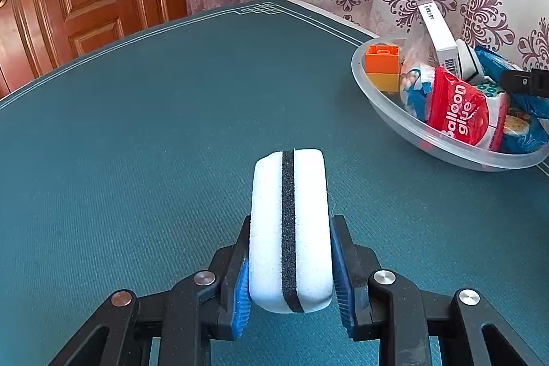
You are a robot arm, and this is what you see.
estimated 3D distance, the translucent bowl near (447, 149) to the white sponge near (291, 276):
5.8 inches
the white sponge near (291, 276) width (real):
1.1 inches
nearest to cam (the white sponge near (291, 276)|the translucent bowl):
the white sponge
